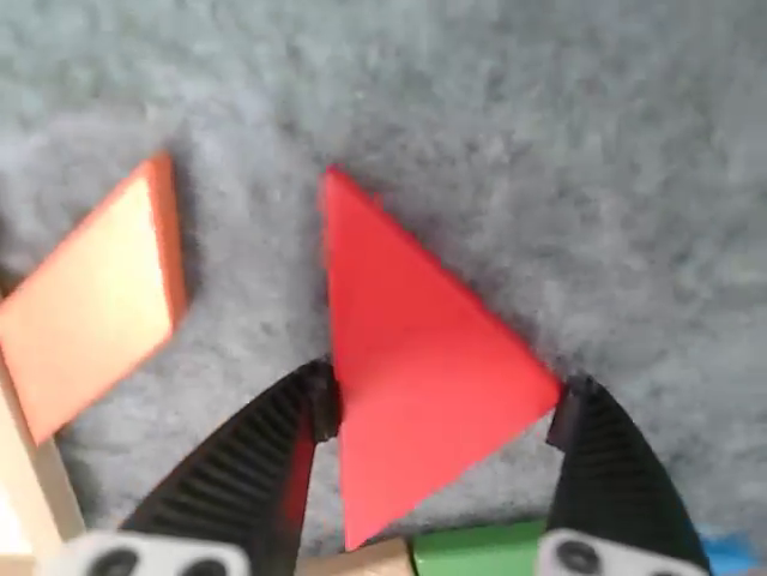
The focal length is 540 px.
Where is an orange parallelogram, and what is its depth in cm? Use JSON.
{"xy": [102, 303], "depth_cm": 10.3}
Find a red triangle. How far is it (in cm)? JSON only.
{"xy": [440, 383], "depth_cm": 11.2}
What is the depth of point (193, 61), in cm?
9.0
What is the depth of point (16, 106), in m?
0.094
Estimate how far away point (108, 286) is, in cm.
10.2
